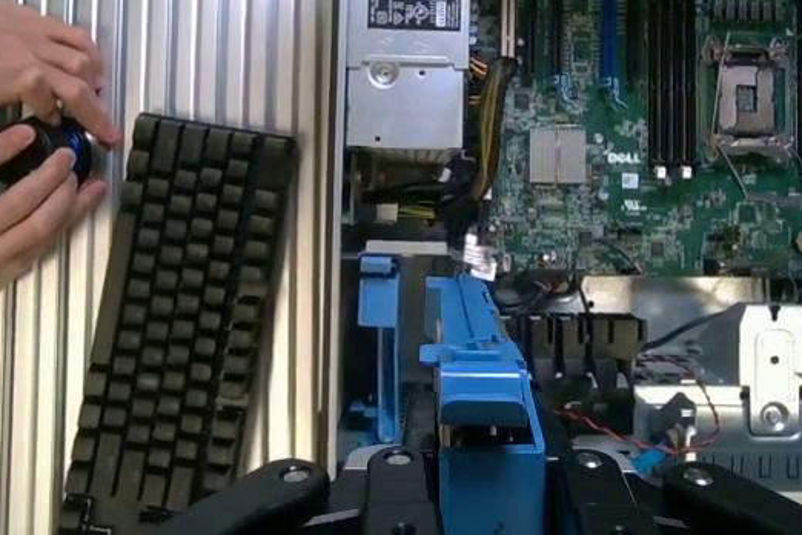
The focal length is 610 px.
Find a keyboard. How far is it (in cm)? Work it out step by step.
Location: (188, 302)
Edge pixels: (97, 322), (259, 353)
Size in pixels = sqrt((259 - 97)^2 + (353 - 322)^2) = 165 px
Physical size: about 12.2 cm
Depth = focal length * physical size / size in pixels = 610 * 12.2 / 165 = 45.1 cm
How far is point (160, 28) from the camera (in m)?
0.492
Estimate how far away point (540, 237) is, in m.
0.477
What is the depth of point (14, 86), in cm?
42.5
